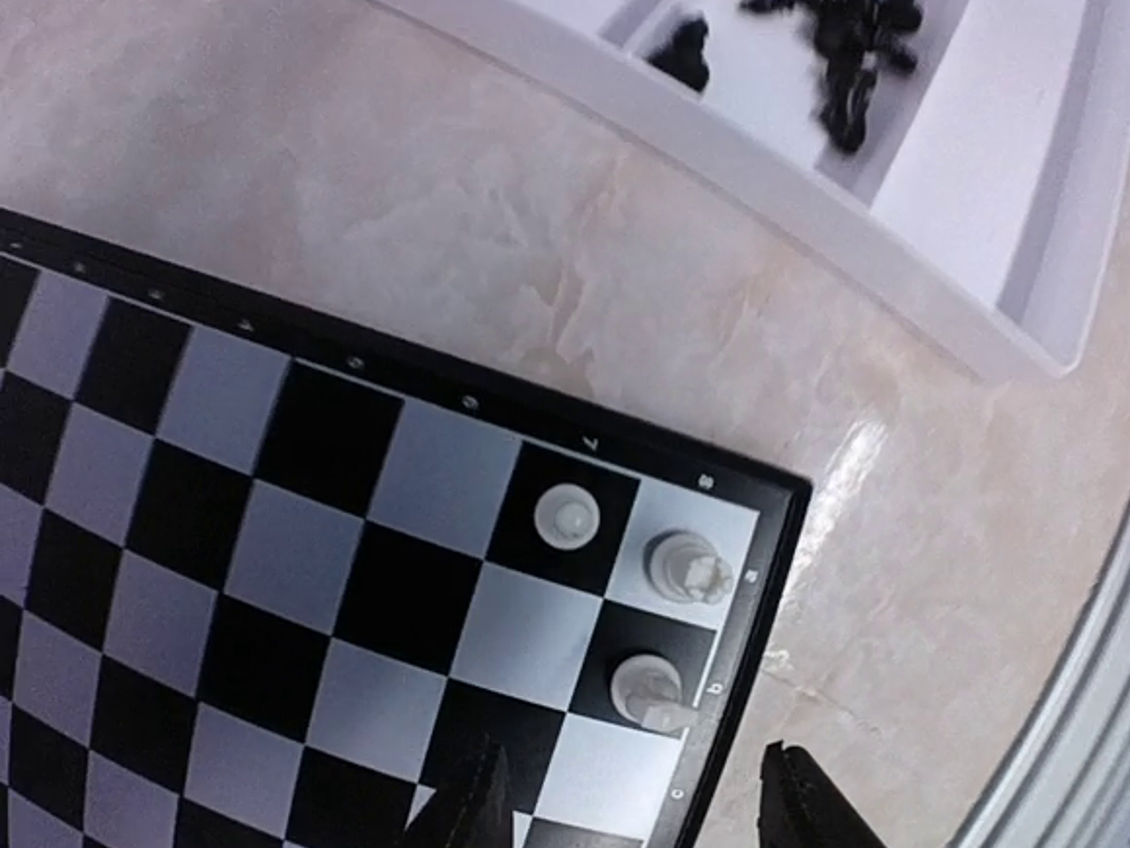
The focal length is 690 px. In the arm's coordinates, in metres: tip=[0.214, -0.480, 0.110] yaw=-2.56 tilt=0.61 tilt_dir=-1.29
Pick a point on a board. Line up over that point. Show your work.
Board: at (283, 589)
Where the gripper would land: (572, 678)
Offset right in the image: about -0.074 m
Offset up in the image: about 0.022 m
Image right, in the arm's axes = (cos(yaw), sin(yaw)) = (cos(-2.56), sin(-2.56)) = (-0.836, -0.549)
Image up, in the arm's axes = (-sin(yaw), cos(yaw)) = (0.549, -0.836)
Move = offset right * image right + offset up * image up = -0.074 * (-0.836, -0.549) + 0.022 * (0.549, -0.836) = (0.074, 0.022) m
Target = tip + move = (0.214, -0.480) + (0.074, 0.022) = (0.288, -0.458) m
Length of the move = sqrt(0.074^2 + 0.022^2) = 0.077 m
Lined up already (within 0.02 m)? 0.077 >= 0.02, so no
